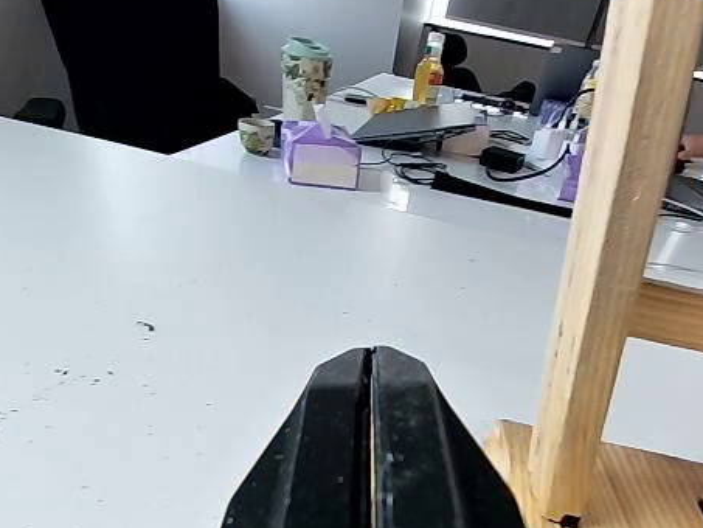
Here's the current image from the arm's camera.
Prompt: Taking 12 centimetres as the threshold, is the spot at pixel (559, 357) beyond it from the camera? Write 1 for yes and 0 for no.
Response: 1

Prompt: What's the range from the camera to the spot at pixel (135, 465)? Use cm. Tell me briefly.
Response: Looks like 22.5 centimetres.

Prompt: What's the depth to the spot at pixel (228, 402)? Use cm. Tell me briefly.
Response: Estimated at 27.3 centimetres.

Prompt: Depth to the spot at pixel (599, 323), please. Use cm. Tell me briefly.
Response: Somewhere near 17.7 centimetres.

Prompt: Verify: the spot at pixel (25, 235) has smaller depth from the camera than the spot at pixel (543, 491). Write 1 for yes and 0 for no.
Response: 0

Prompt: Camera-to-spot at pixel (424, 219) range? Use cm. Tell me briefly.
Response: Somewhere near 62.0 centimetres.

